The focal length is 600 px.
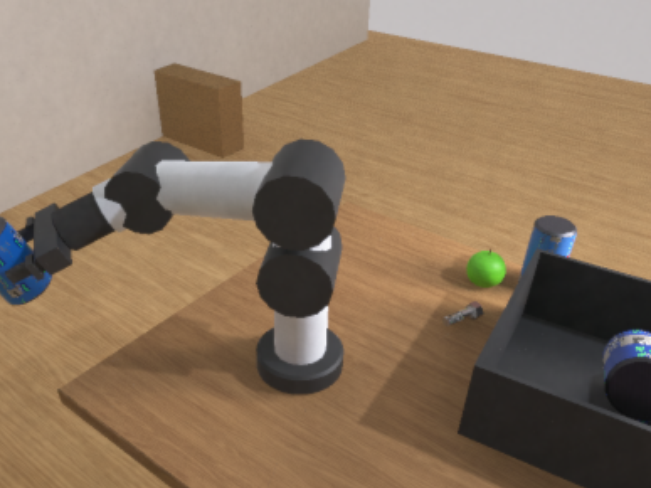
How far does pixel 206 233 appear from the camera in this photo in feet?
8.982

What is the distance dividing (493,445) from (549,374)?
173 mm

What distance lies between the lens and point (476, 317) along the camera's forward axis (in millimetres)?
954

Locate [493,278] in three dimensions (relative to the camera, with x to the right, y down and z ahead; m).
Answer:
(0.278, 0.058, 1.009)

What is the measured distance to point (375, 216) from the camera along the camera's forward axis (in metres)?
1.241

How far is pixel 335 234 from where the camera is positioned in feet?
2.568

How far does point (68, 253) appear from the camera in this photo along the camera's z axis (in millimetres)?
809

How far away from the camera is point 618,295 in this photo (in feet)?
2.920

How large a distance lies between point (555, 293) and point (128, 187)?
647 mm

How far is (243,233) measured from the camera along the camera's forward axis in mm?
2748

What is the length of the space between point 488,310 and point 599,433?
1.132 feet

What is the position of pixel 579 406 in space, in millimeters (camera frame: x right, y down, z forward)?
(276, 177, 657)

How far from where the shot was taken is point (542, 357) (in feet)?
2.925

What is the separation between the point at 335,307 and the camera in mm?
981

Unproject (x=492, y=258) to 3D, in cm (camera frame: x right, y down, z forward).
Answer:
(27.6, 2.5, 101.4)
